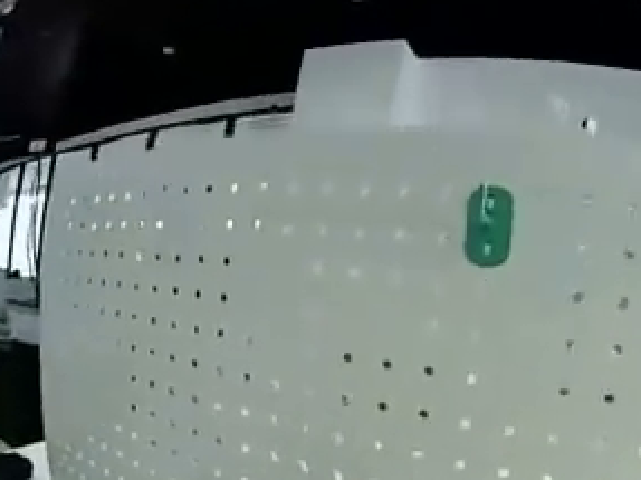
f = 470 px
1. Judging by depth only, is the surface at (552,173) nearer to the viewer than the surface at (249,376)? Write 1 for yes and 0 for no.
1
2. depth of the surface at (619,387)
(Unit: cm) Number only.
20.1
3. Find the depth of the surface at (608,204). (Unit: cm) Number only.
21.6
4. Distance between the surface at (608,204) and the surface at (619,387) please
(Unit: cm) Number only.
9.8
5. What depth would a depth sensor at the camera report for the surface at (503,179) in cm? Number only.
24.5
6. I'd like to know which is nearer the camera: the surface at (204,367) or the surface at (521,97).
surface at (204,367)
